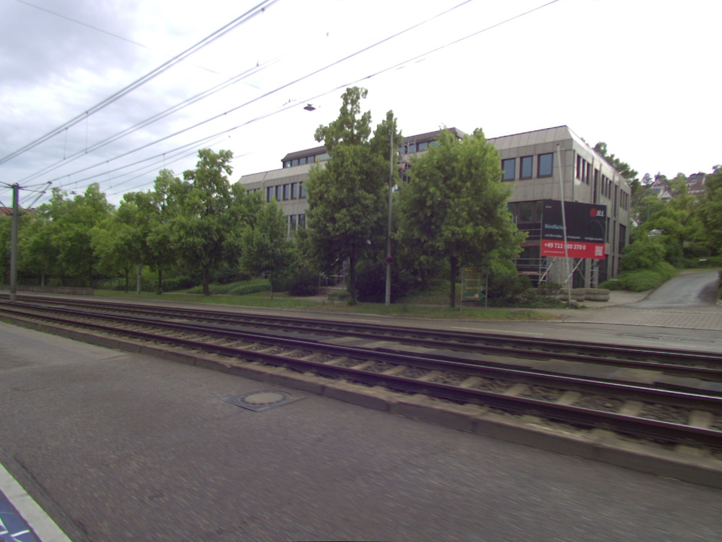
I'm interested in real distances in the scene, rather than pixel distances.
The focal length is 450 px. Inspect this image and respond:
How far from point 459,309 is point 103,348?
16357 mm

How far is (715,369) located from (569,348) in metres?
2.76

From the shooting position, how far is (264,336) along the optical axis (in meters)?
11.1

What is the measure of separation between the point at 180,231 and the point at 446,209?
20.5 meters

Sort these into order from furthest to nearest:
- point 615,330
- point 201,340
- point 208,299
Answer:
point 208,299, point 615,330, point 201,340

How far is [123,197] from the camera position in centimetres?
3978

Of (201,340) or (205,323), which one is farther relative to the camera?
(205,323)

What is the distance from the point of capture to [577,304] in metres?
22.8

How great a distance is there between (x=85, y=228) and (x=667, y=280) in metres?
56.4

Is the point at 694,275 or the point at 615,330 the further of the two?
the point at 694,275

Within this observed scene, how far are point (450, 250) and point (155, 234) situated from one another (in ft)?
94.6

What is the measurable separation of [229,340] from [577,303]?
18492 mm

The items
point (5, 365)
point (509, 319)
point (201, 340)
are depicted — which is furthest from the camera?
point (509, 319)

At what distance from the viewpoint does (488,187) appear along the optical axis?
2024 cm

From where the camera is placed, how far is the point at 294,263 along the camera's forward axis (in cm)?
3195

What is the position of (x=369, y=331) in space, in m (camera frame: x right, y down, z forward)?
(0.22, 1.65, 12.60)

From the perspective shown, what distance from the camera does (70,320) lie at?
54.6 feet

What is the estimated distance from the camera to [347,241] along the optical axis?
80.0 ft

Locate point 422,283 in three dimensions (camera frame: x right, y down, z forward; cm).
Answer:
(426, 87, 3147)

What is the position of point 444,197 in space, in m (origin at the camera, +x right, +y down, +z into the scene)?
(3.83, -3.28, 20.85)

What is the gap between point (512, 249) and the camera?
21.1 m

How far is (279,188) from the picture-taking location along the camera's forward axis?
47.7 m

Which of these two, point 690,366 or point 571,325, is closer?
point 690,366
